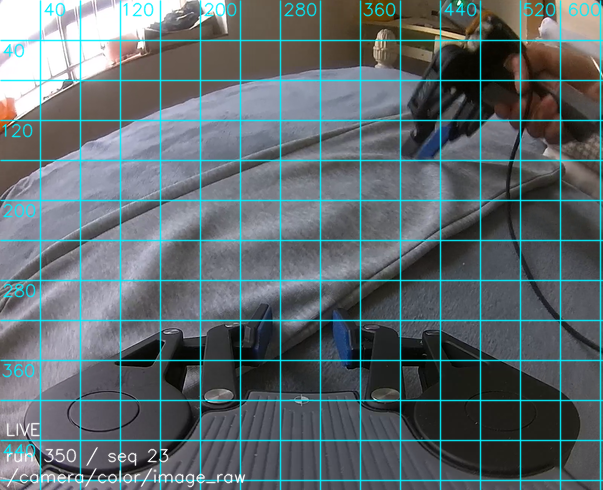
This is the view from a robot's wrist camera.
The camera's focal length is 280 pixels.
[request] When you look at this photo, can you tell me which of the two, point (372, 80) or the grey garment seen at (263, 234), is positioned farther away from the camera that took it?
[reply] point (372, 80)
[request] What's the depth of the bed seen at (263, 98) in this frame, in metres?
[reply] 0.47
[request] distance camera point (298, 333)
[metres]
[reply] 0.15
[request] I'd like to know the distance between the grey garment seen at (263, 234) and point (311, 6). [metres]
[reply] 1.43
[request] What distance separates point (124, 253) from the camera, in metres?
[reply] 0.20
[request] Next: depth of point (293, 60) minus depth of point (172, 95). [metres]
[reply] 0.16
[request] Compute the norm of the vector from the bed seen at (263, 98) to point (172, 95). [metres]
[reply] 0.83
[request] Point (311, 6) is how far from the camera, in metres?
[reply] 1.02
